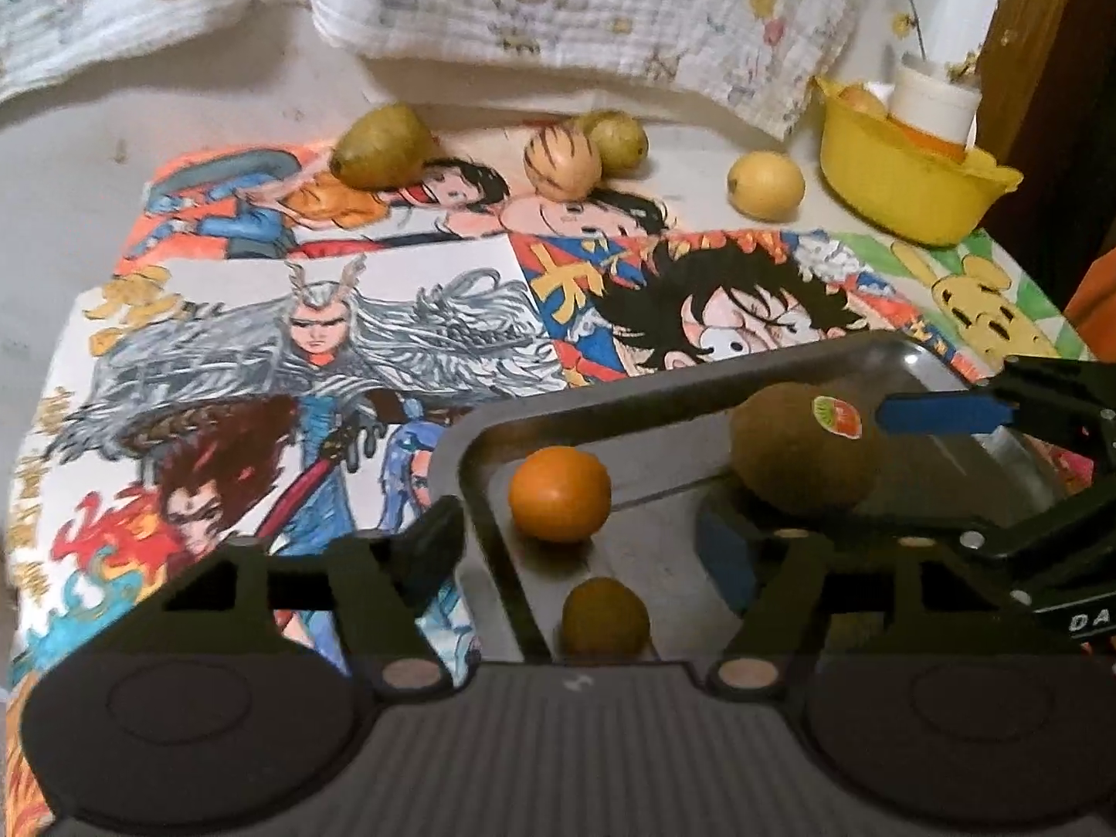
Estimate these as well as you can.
### The yellow fruit at (765, 183) would end up on which side, right or left, if the picture were turned through 360°?
right

### Suppose the tan striped fruit at (559, 159) stays put and the yellow fruit at (765, 183) is blown toward it. Would the yellow fruit at (765, 183) drift to the right in the photo?
no

